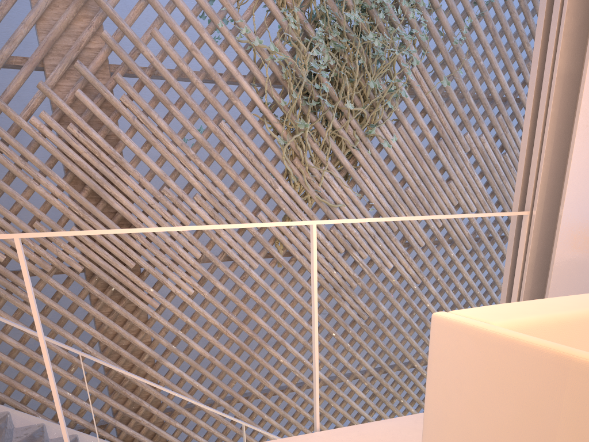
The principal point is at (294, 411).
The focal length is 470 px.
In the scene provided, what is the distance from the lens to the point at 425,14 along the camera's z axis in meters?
2.36

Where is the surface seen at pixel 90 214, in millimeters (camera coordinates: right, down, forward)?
(-897, -864, 2082)

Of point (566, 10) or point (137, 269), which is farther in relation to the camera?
point (137, 269)

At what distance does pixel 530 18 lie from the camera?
2.61 m

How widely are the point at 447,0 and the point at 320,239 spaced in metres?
1.32

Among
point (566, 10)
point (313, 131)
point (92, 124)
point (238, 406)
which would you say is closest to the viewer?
point (566, 10)

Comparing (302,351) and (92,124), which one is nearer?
(92,124)

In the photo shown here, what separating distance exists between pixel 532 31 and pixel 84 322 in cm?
292

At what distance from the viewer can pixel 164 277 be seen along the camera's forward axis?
2246 mm

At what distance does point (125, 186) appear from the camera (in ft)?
6.73

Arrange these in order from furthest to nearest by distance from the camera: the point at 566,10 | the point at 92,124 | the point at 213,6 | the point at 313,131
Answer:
the point at 213,6 → the point at 313,131 → the point at 92,124 → the point at 566,10

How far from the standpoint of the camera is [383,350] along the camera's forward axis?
9.77 feet

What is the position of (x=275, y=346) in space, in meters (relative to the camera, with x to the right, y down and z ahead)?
(-0.11, -0.37, 2.69)

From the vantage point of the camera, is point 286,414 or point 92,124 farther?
point 286,414

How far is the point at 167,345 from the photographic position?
92.7 inches

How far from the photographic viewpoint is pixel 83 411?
7.70 feet

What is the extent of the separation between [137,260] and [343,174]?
3.88 ft

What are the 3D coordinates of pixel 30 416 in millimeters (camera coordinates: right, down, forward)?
(-1211, 26, 2173)

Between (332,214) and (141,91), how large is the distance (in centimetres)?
180

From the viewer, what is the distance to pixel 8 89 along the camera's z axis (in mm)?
1823

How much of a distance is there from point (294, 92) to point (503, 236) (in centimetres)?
177

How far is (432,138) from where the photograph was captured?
8.53ft

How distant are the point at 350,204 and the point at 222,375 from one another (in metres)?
1.14
